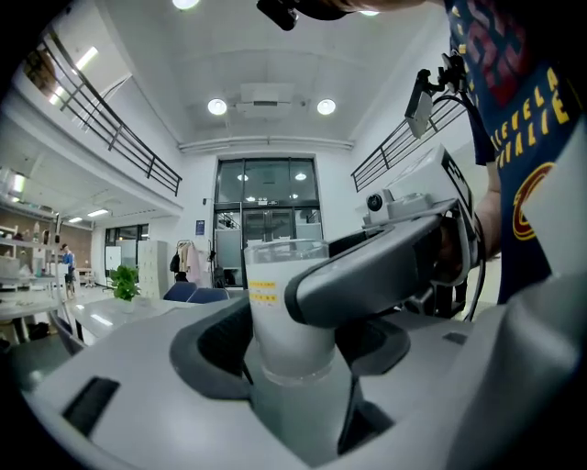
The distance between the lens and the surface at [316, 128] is 441 centimetres.
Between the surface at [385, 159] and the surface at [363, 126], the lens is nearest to the surface at [385, 159].
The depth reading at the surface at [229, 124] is 356 centimetres.
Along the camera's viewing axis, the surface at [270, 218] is 436 centimetres out.
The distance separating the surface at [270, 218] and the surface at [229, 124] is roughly 341 centimetres.
